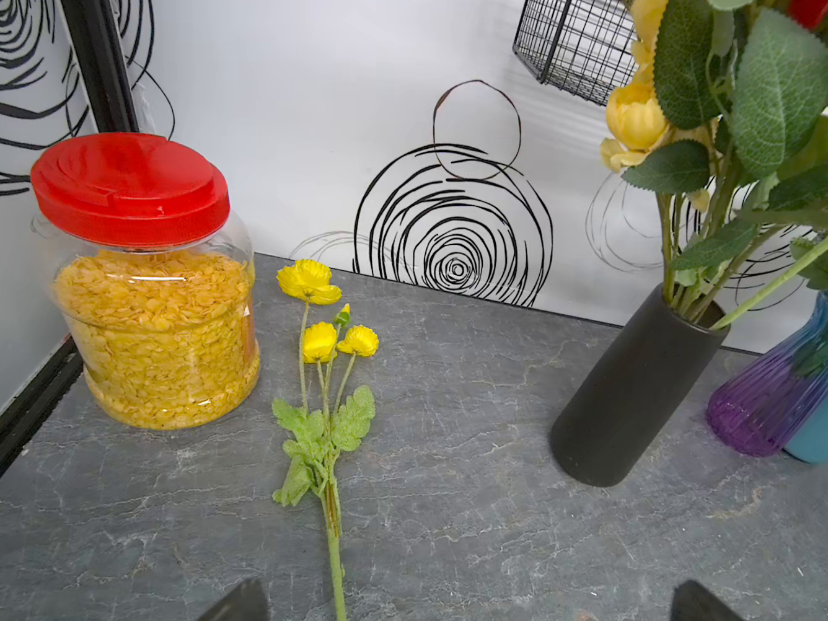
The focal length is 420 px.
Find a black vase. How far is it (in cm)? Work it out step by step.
Position in the image: (642, 378)
Endpoints: (600, 359), (673, 412)
Apparent span = sqrt((673 - 600)**2 + (412 - 359)**2) = 90 px
Physical span ~ 8.3 cm
Depth = focal length * physical span / apparent span = 420 * 8.3 / 90 = 38.7 cm
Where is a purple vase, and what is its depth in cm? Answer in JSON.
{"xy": [766, 401], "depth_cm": 54.8}
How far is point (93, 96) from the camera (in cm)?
45.0
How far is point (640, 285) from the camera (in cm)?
72.6
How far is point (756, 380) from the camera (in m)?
0.554
